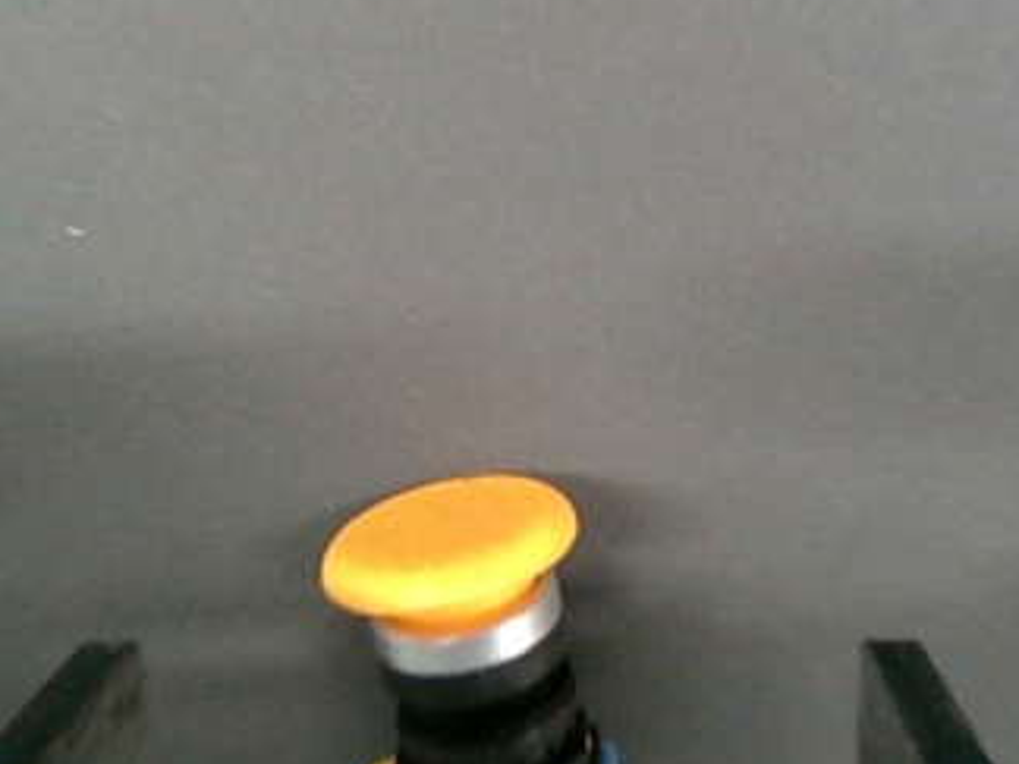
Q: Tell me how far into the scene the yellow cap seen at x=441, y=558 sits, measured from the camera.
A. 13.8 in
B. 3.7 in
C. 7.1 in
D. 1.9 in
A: C.
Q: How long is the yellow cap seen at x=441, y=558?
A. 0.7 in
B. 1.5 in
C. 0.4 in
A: B.
